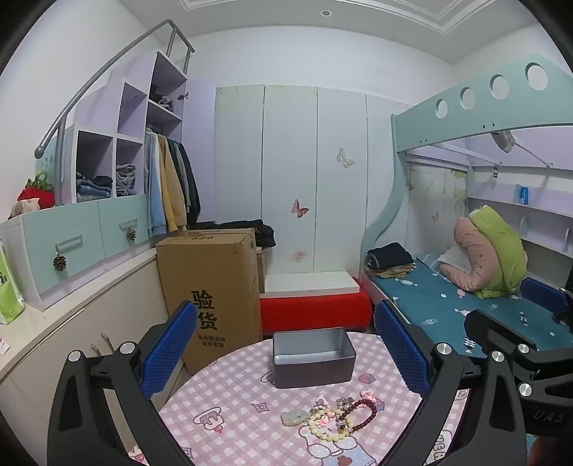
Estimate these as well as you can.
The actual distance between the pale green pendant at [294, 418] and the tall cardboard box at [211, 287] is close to 0.773 m.
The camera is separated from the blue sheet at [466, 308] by 0.933 m.
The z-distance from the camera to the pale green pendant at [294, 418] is 0.272 m.
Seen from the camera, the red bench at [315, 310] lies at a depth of 1.413 m.
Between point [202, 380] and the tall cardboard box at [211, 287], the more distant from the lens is the tall cardboard box at [211, 287].
